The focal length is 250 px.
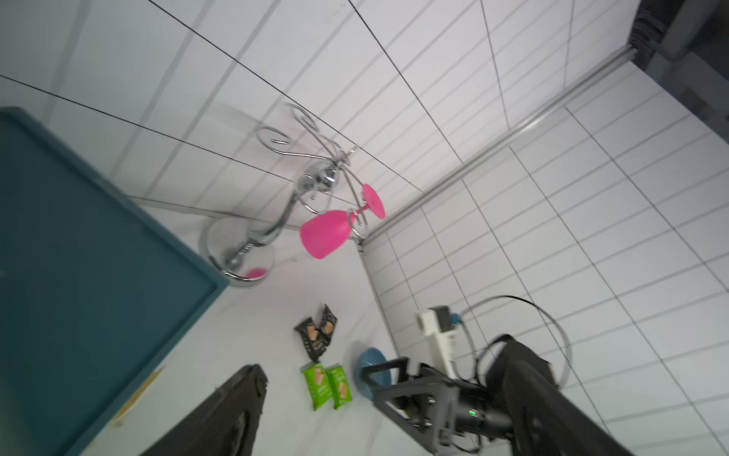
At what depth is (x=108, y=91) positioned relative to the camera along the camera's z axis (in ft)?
1.083

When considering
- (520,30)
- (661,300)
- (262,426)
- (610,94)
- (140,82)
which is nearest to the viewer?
(140,82)

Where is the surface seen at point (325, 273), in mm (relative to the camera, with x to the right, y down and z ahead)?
(-146, 125, 766)

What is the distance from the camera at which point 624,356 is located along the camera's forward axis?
24.05 inches

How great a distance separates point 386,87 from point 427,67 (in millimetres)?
88

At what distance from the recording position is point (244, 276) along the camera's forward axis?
0.531 meters

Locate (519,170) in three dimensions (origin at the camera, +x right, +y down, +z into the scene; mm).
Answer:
(448, -171, 794)

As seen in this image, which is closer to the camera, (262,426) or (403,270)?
(262,426)

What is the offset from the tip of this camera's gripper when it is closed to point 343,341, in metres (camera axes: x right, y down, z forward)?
(-0.084, 0.235, 0.599)

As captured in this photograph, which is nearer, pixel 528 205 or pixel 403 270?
pixel 528 205

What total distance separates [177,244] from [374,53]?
0.396 m

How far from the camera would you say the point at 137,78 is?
331mm

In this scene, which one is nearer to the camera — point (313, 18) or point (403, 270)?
point (313, 18)

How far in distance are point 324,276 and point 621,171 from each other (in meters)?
0.853

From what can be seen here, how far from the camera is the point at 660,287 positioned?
0.606 metres

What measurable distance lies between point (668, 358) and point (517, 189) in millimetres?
502

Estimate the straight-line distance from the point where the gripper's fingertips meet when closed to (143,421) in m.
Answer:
0.417

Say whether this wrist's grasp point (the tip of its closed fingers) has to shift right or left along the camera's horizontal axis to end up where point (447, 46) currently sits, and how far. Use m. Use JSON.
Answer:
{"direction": "right", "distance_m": 0.135}

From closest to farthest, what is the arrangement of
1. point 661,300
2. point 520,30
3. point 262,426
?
1. point 262,426
2. point 520,30
3. point 661,300

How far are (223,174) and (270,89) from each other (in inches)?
8.02

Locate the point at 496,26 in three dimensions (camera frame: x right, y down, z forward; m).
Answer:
(0.229, -0.358, 0.482)

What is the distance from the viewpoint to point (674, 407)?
56.2cm

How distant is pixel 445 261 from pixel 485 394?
56.1 cm

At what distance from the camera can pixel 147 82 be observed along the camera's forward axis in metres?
0.339

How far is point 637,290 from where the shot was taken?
0.623 meters

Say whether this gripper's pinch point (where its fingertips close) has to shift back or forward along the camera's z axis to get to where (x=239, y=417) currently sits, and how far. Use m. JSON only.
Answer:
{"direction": "back", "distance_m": 0.019}

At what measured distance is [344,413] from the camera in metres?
0.579
